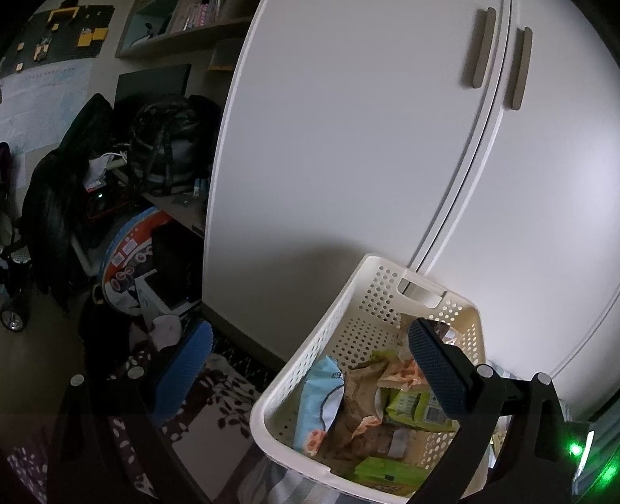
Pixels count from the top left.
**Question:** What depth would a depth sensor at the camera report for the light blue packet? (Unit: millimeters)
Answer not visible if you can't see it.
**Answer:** 182 mm

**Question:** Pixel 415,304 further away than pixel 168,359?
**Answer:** yep

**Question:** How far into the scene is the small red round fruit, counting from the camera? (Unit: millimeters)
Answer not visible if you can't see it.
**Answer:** not visible

